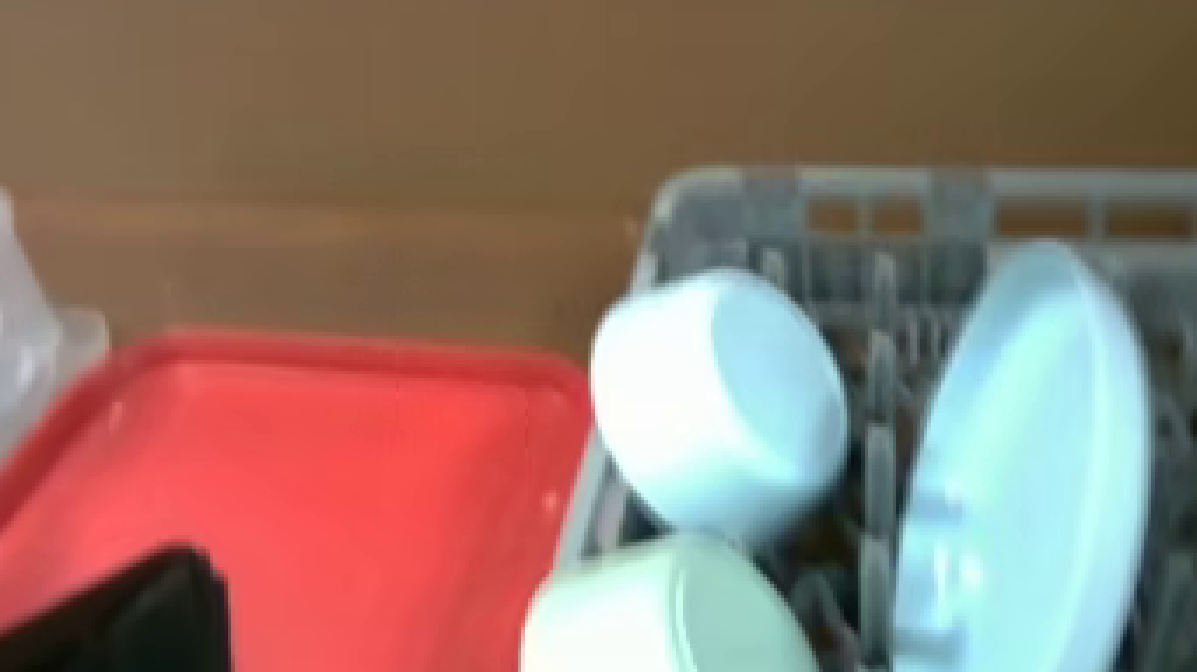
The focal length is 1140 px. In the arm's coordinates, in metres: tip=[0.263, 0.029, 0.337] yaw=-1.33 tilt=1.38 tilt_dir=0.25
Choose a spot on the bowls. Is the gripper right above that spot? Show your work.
Bowls: pixel (719, 404)
Spot straight below the gripper: below the picture
Error right in the picture ≈ -0.031 m
Error up in the picture ≈ 0.248 m
Picture right, in the arm's axes = (cos(yaw), sin(yaw)) = (cos(-1.33), sin(-1.33)) = (0.238, -0.971)
Picture up, in the arm's axes = (-sin(yaw), cos(yaw)) = (0.971, 0.238)
Move = error right * picture right + error up * picture up = -0.031 * (0.238, -0.971) + 0.248 * (0.971, 0.238) = (0.233, 0.089) m
Goal = tip + move = (0.263, 0.029) + (0.233, 0.089) = (0.496, 0.118) m
Length of the move = sqrt(0.233^2 + 0.089^2) = 0.249 m
Lined up (within 0.02 m)? 0.249 >= 0.02, so no
